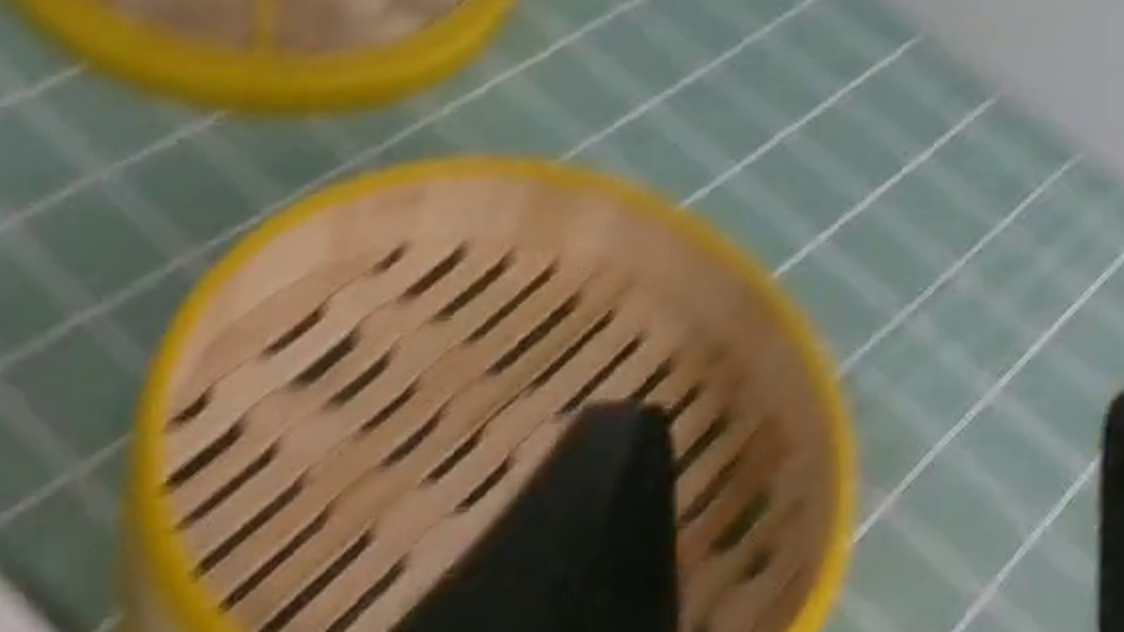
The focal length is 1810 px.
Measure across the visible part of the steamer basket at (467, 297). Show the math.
Physical size ≈ 22.7 cm
Opposite edges: (133, 455), (851, 455)
Size in pixels = 851 − 133 = 718 px
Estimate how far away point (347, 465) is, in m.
0.591
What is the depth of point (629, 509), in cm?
10.1
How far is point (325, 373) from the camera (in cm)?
61.6
